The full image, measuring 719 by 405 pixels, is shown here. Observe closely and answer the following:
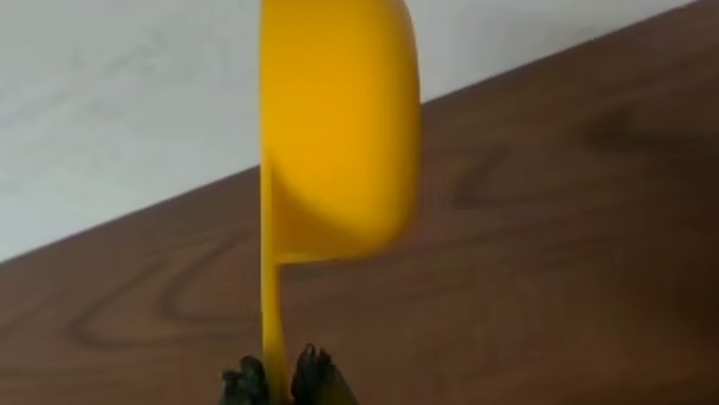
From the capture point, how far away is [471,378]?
390mm

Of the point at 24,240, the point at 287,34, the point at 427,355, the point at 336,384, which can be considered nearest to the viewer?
the point at 336,384

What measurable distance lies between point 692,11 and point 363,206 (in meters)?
0.43

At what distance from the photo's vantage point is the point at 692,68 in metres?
0.45

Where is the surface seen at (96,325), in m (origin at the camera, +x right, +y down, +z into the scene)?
(-0.212, 0.099, 0.534)

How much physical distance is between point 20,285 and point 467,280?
420mm

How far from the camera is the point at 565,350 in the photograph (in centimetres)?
37.9

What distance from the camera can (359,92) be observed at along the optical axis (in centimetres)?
11.2

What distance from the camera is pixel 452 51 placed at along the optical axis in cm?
48.5

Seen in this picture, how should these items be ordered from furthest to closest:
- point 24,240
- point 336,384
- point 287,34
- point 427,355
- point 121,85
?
point 24,240 > point 121,85 > point 427,355 > point 287,34 > point 336,384

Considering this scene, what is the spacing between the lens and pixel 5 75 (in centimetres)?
46.1

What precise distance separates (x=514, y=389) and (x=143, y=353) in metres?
0.27

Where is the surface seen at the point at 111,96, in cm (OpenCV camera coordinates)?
(-18.3, -7.8, 48.6)

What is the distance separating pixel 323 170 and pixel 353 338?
13.24 inches

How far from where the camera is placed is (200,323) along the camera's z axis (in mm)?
491

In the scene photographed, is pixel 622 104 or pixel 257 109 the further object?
pixel 257 109

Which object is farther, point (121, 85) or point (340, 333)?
point (121, 85)

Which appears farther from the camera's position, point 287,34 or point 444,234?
point 444,234

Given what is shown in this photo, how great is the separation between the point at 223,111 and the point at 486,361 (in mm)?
258

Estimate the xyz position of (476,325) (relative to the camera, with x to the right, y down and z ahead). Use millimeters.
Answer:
(65, 70, 407)

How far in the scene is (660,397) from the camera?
0.35m

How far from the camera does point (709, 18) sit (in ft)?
1.51

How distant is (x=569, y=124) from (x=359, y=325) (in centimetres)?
18.6
